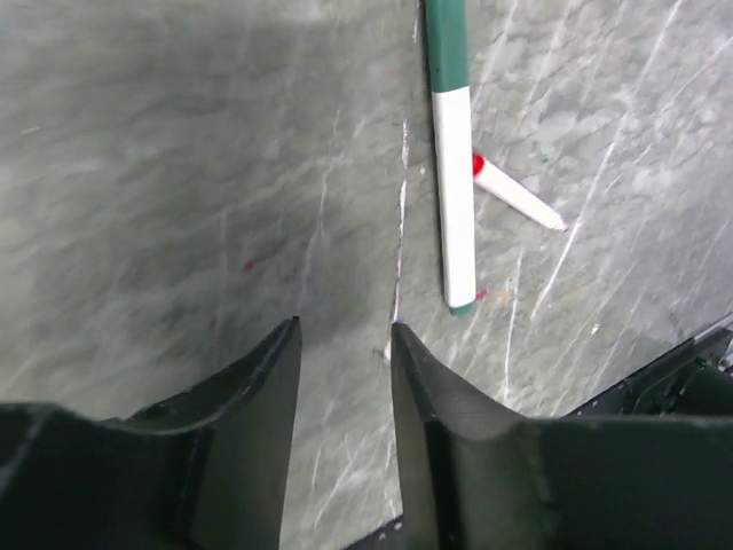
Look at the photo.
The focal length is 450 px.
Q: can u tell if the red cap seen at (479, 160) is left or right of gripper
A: right
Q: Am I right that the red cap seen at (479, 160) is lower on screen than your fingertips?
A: no
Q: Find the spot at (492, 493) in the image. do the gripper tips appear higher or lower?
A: higher
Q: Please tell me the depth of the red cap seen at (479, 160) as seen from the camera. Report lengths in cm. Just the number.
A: 17.2
